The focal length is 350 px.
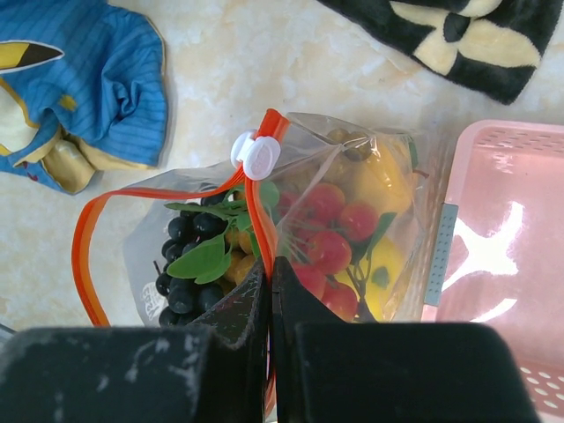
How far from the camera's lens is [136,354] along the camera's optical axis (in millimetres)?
32

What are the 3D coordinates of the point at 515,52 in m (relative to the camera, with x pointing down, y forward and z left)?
(-0.144, 0.304, -0.208)

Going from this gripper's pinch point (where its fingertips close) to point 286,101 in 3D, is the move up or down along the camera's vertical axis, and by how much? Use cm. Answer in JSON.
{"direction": "up", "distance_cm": 14.1}

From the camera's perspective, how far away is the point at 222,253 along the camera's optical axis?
0.214 metres

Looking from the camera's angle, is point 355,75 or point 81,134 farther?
point 81,134

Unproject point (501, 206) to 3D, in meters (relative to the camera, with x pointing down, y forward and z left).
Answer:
(-0.007, 0.321, -0.206)

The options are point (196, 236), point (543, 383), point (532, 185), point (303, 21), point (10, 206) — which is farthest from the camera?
point (10, 206)

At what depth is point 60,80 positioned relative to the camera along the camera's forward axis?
367 millimetres

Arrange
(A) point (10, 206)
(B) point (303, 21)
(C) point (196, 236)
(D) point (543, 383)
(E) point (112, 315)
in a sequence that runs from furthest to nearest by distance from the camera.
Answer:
1. (A) point (10, 206)
2. (E) point (112, 315)
3. (B) point (303, 21)
4. (D) point (543, 383)
5. (C) point (196, 236)

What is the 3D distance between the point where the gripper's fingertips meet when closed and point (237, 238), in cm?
7.8

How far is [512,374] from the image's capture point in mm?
32

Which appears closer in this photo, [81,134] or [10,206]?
[81,134]

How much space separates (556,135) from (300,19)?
258 millimetres

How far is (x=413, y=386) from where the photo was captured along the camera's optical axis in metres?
0.031

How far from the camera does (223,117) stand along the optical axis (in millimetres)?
389

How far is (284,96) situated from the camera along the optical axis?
36.9 centimetres

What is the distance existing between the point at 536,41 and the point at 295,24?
223 millimetres

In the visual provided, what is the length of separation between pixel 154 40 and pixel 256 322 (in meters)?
0.416

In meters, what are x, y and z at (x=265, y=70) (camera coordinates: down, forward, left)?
(-0.156, 0.373, 0.018)

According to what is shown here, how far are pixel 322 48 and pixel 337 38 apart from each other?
18 millimetres

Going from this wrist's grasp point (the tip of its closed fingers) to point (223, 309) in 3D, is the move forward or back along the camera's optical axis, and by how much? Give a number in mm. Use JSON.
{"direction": "back", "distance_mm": 62}

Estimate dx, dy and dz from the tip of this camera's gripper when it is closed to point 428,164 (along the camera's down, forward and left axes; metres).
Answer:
(-0.069, 0.187, -0.147)

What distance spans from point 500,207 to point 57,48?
1.537ft

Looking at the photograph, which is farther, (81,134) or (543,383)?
(81,134)

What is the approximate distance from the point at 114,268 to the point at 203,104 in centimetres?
23.7

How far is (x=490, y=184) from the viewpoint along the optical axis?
12.68 inches

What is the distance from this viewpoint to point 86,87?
378mm
